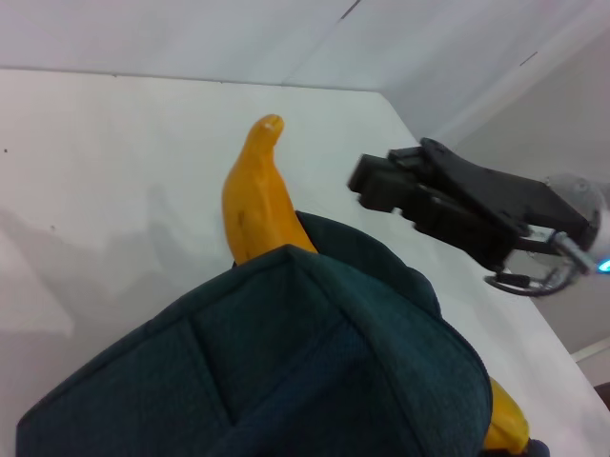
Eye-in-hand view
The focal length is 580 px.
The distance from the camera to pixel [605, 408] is 809mm.
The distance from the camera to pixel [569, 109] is 1387mm.
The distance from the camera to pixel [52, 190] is 380mm.
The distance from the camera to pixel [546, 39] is 1078mm.
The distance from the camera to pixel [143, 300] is 380mm.
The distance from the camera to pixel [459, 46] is 859mm.
